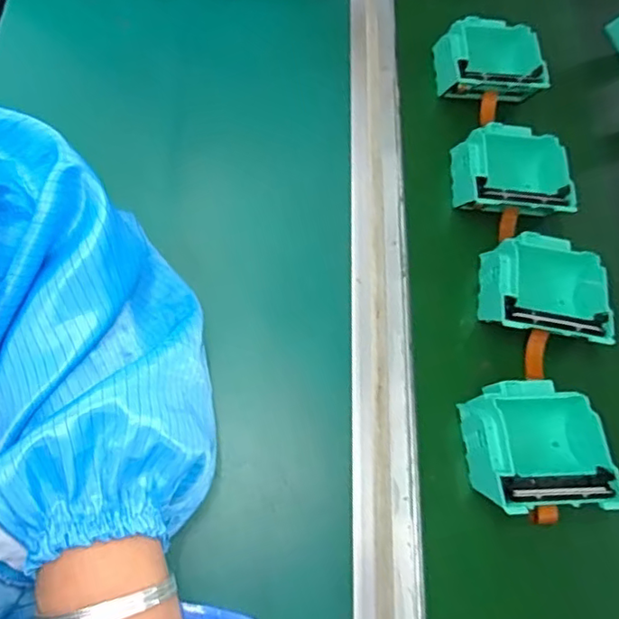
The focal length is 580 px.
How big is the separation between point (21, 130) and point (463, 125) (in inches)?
13.98

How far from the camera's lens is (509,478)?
35.4 centimetres

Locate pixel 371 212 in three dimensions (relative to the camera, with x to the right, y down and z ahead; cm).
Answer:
(4.4, -7.2, 44.7)

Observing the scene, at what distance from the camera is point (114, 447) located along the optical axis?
0.252 metres

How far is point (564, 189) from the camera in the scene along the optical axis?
0.448 meters

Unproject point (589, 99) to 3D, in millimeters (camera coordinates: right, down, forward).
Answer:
(237, -180, 540)

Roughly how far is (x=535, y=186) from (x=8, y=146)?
1.174 feet

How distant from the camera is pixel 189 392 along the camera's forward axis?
291mm

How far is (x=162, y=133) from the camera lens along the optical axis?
52.6 cm

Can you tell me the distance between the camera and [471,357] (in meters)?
0.421

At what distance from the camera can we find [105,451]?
0.250m

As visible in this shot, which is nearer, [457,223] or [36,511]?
[36,511]

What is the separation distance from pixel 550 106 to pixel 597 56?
4.11 inches

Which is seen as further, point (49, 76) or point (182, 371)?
point (49, 76)

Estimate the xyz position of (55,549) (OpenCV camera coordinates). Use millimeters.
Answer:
(-112, 105, 242)

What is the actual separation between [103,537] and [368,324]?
0.228 metres

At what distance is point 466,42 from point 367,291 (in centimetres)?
23.3

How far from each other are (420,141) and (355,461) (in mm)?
273

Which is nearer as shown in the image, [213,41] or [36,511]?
[36,511]

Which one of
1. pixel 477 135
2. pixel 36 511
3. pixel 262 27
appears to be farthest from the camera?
pixel 262 27

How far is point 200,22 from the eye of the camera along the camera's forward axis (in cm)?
52.5

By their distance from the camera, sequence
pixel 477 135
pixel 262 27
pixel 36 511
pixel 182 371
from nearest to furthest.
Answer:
pixel 36 511 → pixel 182 371 → pixel 477 135 → pixel 262 27

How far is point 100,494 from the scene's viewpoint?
249mm
